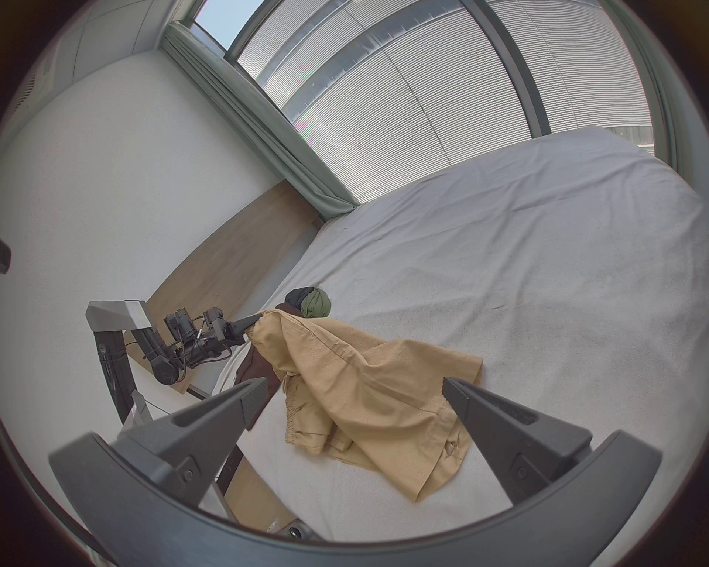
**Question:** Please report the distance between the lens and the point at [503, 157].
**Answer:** Approx. 62.7 centimetres

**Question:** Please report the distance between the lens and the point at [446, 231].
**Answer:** Approx. 52.4 centimetres

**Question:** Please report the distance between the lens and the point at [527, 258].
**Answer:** Approx. 29.9 centimetres

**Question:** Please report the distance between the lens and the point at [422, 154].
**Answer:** Approx. 100.7 centimetres

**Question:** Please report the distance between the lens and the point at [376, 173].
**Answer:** Approx. 118.6 centimetres

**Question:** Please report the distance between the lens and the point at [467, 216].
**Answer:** Approx. 51.3 centimetres

